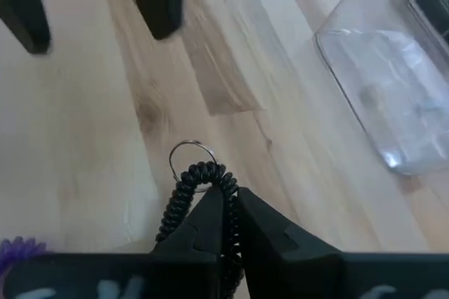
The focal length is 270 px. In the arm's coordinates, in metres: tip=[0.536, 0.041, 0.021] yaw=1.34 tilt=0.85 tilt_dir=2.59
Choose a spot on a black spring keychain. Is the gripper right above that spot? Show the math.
Black spring keychain: at (189, 187)
Going straight down, the gripper lands at: (201, 213)
Gap right in the picture ≈ -0.014 m
Gap up in the picture ≈ 0.005 m
Picture right, in the arm's axes = (cos(yaw), sin(yaw)) = (cos(1.34), sin(1.34)) = (0.229, 0.973)
Picture up, in the arm's axes = (-sin(yaw), cos(yaw)) = (-0.973, 0.229)
Move = gap right × picture right + gap up × picture up = -0.014 × (0.229, 0.973) + 0.005 × (-0.973, 0.229) = (-0.008, -0.012) m
Target = tip + move = (0.536, 0.041) + (-0.008, -0.012) = (0.528, 0.029) m
Length of the move = √((-0.008)² + (-0.012)²) = 0.014 m
Lined up (within 0.02 m)? 0.014 < 0.02, so yes
